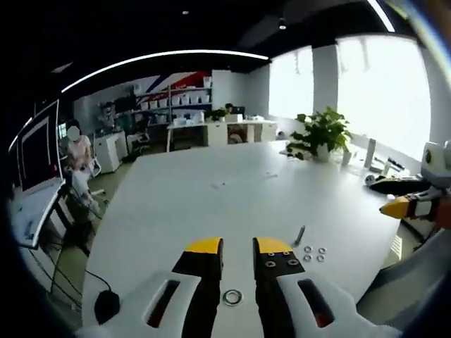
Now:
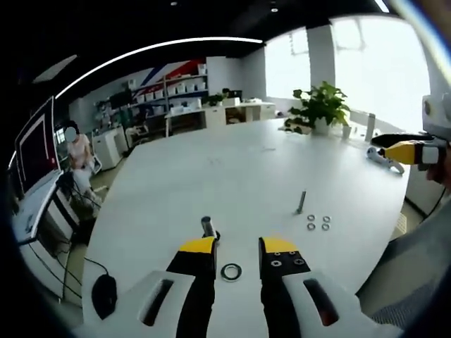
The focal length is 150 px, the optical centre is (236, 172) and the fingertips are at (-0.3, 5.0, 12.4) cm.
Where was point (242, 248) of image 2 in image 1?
[242, 274]
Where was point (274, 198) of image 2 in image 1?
[274, 229]
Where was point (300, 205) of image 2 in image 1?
[298, 238]
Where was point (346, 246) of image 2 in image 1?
[338, 275]
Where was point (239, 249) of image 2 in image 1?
[239, 275]
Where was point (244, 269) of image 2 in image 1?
[243, 294]
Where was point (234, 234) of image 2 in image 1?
[235, 262]
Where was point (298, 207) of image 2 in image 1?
[296, 239]
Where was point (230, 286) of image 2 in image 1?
[231, 309]
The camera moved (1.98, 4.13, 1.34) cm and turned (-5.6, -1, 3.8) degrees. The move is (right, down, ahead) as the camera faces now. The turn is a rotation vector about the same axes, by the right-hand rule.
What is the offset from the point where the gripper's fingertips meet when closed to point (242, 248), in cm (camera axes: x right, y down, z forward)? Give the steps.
Match in image 1: (242, 274)
Lens distortion: too large to triangulate
Depth by eye ~ 24.8 cm
Right of the camera ~ 1.2 cm
Down from the camera ~ 14.0 cm
Offset = (right, down, depth) - fingertips = (1.2, 14.0, 24.8) - (-0.3, 5.0, 12.4) = (1.5, 9.0, 12.4) cm
If I closed now, would that point be between the fingertips? no
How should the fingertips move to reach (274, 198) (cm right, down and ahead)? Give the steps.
Match in image 1: (274, 229)
Lens distortion: too large to triangulate
Depth by eye ~ 36.3 cm
Right of the camera ~ 9.6 cm
Down from the camera ~ 6.7 cm
Offset = (right, down, depth) - fingertips = (9.6, 6.7, 36.3) - (-0.3, 5.0, 12.4) = (9.9, 1.7, 23.9) cm
If I closed now, would that point be between the fingertips? no
